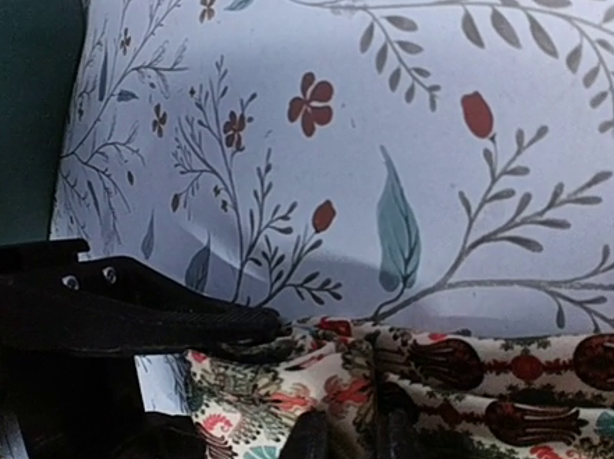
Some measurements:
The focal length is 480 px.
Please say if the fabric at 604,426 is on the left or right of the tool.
right

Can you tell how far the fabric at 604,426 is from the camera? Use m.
0.064 m

